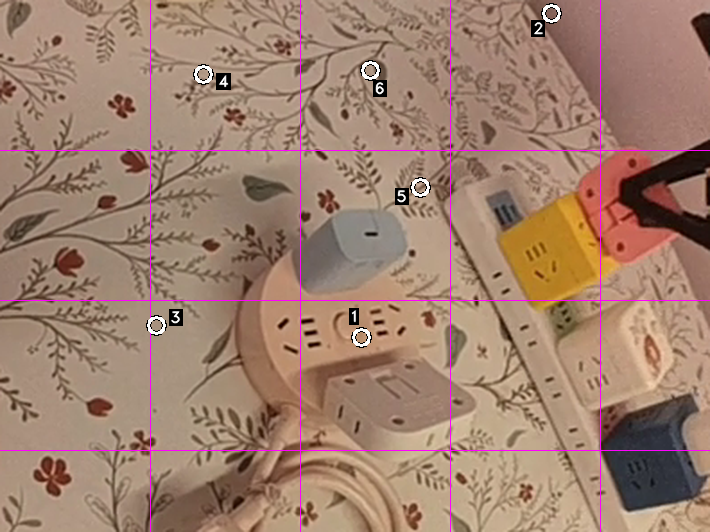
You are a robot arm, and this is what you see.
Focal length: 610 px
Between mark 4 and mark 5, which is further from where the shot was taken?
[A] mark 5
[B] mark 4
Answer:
[A]
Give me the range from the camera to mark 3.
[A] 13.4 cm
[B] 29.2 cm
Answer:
[B]
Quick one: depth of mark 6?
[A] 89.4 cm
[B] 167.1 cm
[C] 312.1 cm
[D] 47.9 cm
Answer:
[D]
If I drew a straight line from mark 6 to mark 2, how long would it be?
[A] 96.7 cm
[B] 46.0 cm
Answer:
[B]
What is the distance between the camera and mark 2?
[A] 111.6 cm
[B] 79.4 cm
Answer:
[B]
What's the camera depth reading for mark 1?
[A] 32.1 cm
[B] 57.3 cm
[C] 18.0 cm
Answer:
[A]
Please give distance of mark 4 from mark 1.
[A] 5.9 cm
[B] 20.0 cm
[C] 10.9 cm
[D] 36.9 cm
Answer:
[B]
